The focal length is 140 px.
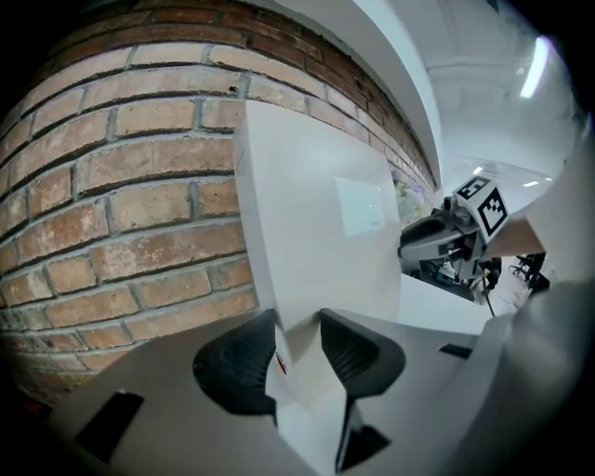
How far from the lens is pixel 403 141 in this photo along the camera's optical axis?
1.744ft

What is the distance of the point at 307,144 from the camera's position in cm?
10.6

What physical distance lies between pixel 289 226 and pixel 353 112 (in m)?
0.412

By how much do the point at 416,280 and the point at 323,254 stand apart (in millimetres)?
556

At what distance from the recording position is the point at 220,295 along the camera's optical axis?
0.679 ft

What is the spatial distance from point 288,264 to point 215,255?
0.488ft

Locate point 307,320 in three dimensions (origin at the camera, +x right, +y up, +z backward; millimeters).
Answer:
(7, -64, -101)

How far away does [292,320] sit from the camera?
9.7 centimetres

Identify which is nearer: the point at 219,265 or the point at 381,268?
the point at 381,268

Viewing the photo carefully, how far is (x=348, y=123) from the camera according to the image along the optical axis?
284 mm

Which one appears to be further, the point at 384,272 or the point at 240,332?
the point at 384,272

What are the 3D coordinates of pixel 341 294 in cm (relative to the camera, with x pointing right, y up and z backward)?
(3.9, -4.9, -11.7)

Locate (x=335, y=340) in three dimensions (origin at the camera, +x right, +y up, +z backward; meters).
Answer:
(0.024, -0.066, -0.079)

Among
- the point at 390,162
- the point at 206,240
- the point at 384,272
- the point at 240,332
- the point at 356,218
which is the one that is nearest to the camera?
the point at 240,332

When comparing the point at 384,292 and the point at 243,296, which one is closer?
the point at 384,292

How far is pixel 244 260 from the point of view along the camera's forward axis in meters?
0.219

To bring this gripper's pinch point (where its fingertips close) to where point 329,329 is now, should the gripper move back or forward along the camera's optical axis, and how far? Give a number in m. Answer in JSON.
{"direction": "back", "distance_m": 0.023}

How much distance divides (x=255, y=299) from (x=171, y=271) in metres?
0.151

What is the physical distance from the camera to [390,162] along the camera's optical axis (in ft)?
1.542

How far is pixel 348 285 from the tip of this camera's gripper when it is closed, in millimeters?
41

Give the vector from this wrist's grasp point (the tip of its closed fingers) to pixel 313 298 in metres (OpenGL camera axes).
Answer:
(0.004, 0.007, 0.006)

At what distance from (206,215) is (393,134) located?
737mm

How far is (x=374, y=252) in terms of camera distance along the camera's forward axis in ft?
0.455

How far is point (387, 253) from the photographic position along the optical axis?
5.99 inches

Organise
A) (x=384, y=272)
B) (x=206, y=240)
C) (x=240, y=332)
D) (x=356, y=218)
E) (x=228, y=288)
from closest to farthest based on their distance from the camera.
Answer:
(x=240, y=332) → (x=356, y=218) → (x=384, y=272) → (x=206, y=240) → (x=228, y=288)

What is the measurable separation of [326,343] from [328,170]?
0.460 feet

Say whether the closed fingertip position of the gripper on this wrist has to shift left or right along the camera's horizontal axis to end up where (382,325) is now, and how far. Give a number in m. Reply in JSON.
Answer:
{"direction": "right", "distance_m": 0.037}
